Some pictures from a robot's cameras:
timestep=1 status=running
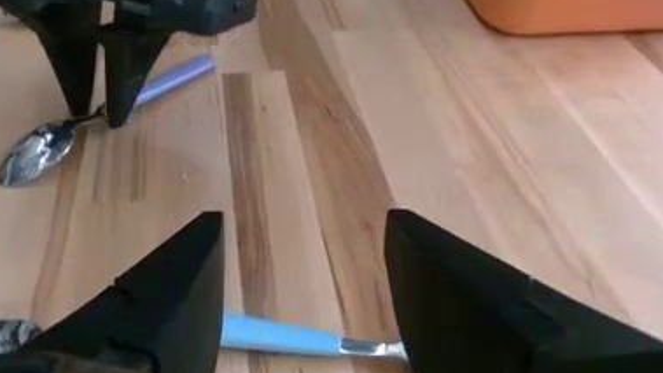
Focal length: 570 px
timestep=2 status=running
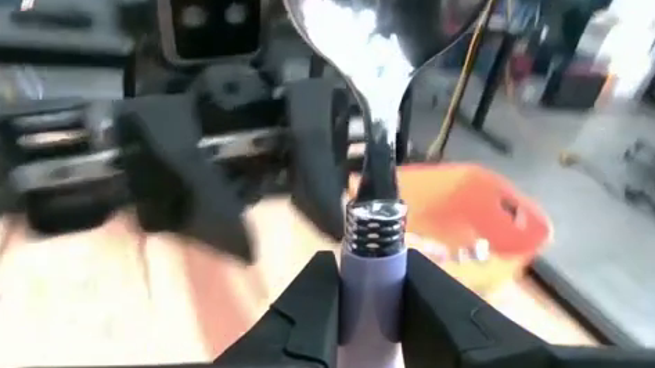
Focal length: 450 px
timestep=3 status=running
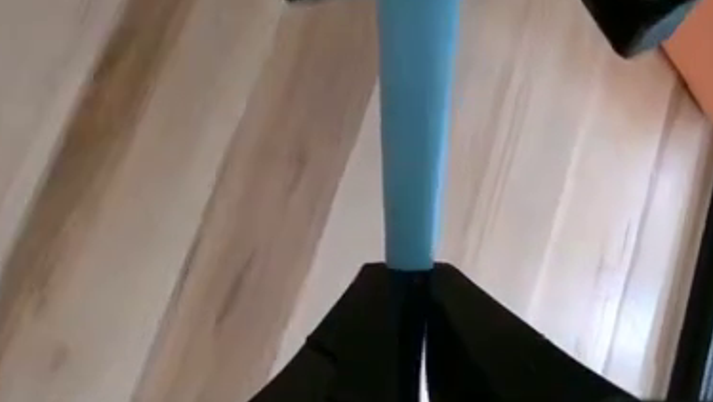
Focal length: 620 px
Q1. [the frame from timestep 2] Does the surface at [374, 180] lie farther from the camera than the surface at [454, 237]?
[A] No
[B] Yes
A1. A

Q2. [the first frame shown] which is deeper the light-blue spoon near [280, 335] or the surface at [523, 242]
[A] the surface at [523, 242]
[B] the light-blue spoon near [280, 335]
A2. A

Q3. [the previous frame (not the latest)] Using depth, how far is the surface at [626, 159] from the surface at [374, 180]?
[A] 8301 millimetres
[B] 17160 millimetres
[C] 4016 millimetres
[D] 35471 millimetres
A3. C

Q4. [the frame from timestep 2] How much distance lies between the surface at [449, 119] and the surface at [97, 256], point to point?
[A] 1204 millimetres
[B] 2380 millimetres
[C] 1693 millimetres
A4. B

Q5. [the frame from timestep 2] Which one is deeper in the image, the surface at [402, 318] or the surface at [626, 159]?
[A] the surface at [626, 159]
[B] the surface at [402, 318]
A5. A

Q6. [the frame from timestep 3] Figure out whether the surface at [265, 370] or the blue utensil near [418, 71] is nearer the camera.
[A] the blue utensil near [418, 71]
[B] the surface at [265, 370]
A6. A

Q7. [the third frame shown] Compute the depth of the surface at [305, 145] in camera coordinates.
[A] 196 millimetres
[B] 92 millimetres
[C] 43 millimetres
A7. A

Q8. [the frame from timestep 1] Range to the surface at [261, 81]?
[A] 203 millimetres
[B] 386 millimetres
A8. B

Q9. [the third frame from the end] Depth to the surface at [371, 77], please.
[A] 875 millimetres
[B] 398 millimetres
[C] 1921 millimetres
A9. B

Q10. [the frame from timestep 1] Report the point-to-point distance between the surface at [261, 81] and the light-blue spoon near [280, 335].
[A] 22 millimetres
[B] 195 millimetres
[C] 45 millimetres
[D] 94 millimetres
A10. B

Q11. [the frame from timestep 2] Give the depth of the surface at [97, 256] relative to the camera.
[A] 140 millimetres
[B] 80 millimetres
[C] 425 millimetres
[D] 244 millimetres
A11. C

